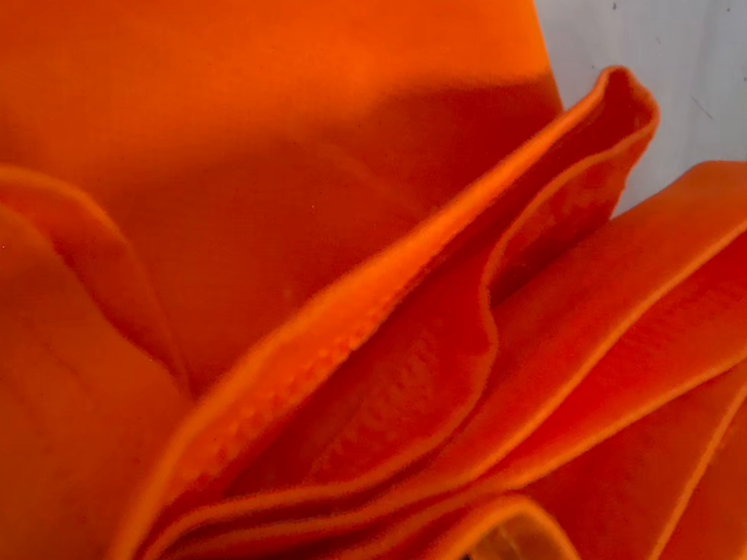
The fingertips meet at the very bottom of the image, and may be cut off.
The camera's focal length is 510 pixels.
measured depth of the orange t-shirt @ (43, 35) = 6.4 centimetres
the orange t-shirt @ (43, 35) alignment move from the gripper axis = Left 4.0 centimetres, up 8.1 centimetres
